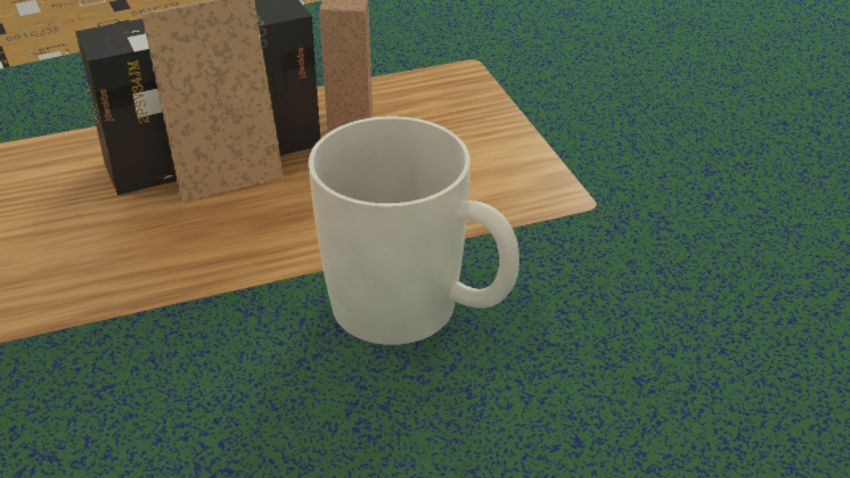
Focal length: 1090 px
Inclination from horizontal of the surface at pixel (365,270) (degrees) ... 87
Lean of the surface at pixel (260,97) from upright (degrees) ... 13
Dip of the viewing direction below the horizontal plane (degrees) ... 38
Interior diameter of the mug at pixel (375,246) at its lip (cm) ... 7.6
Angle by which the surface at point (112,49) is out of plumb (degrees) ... 88
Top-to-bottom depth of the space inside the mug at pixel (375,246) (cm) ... 8.8
